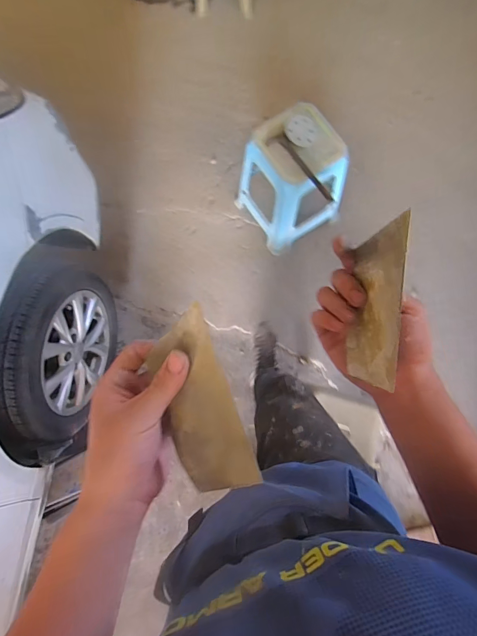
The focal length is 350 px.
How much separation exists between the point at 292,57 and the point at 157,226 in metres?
1.24

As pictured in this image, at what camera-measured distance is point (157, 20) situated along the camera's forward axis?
2059 mm

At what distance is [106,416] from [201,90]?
7.008 ft

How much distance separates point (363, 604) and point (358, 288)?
24.0cm

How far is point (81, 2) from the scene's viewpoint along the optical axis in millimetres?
2097

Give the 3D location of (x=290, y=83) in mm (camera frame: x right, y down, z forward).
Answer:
(288, -1304, 1938)

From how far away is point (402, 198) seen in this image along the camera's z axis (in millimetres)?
2152

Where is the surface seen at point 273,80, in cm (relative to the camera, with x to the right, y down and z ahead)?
(19.3, -132.3, 193.7)

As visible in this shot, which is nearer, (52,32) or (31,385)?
(31,385)

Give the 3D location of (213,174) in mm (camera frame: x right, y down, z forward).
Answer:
(-127, -742, 1796)

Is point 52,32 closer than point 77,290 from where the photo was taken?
No

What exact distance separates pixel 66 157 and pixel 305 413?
1059 millimetres

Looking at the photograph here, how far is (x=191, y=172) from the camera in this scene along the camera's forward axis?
1826 millimetres

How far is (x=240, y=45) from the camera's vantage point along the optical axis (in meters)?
2.00

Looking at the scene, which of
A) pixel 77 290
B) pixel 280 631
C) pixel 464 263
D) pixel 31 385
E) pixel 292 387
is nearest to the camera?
pixel 280 631

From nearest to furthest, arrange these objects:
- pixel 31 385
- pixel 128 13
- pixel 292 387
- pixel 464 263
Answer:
pixel 292 387 < pixel 31 385 < pixel 464 263 < pixel 128 13

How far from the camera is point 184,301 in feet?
5.33

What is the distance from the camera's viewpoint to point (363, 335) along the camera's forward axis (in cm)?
32.3

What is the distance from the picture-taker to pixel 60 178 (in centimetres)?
105.6

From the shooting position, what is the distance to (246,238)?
1716 mm

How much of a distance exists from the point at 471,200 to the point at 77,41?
2.41 meters

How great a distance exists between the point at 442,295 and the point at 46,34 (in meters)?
2.66

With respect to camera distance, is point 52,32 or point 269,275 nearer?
point 269,275
